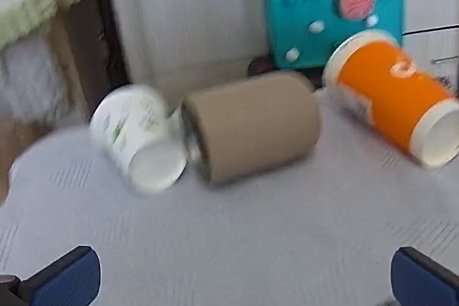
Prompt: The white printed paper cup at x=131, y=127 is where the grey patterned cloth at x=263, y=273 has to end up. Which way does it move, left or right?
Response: left

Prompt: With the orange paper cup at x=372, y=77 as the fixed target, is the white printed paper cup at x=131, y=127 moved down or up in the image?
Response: up

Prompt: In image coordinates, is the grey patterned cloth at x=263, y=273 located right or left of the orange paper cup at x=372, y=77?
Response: left

